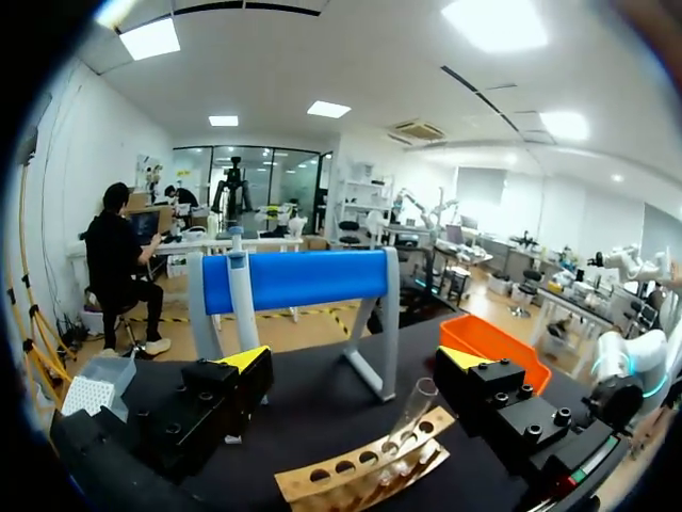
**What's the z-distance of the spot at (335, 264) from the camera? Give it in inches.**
Roughly 12 inches

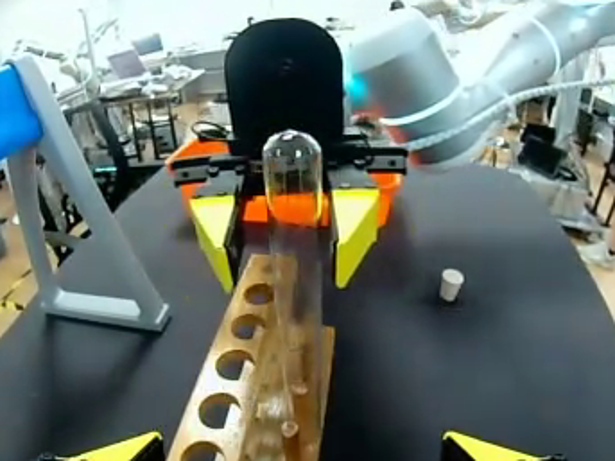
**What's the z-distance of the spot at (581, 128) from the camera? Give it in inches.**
Roughly 87 inches

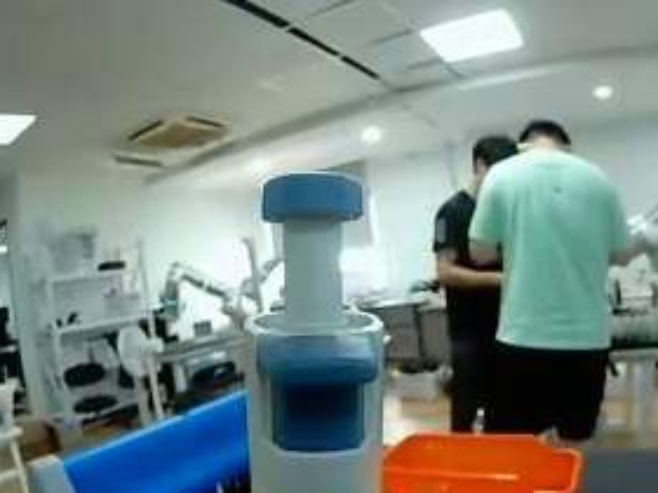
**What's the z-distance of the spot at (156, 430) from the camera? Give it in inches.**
Roughly 14 inches

